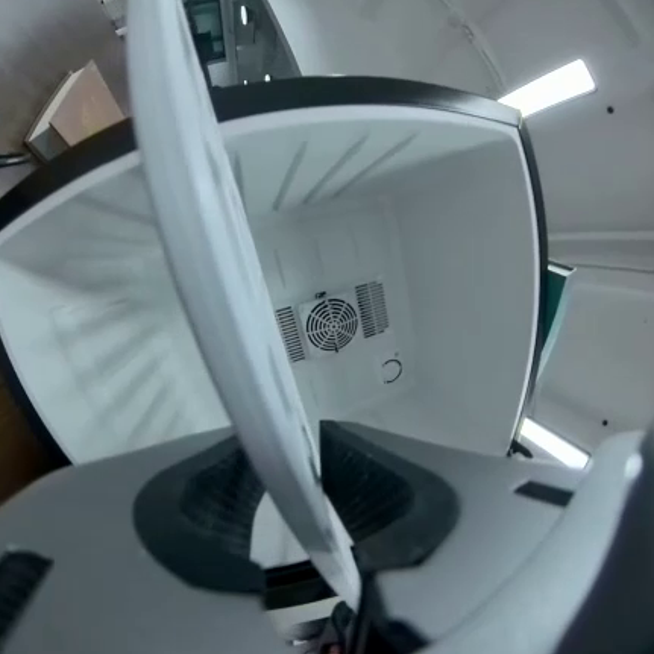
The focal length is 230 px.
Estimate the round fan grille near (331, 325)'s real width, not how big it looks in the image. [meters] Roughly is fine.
I'd say 0.08 m.

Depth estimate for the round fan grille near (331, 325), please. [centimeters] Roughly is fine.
Its depth is about 33 cm.

